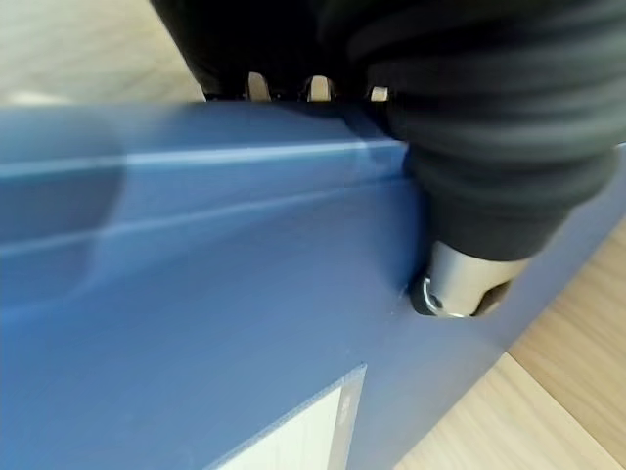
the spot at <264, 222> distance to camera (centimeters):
5.7
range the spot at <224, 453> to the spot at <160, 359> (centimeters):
4.7
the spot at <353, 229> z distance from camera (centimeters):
7.0
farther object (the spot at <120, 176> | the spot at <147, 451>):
spot at <147, 451>
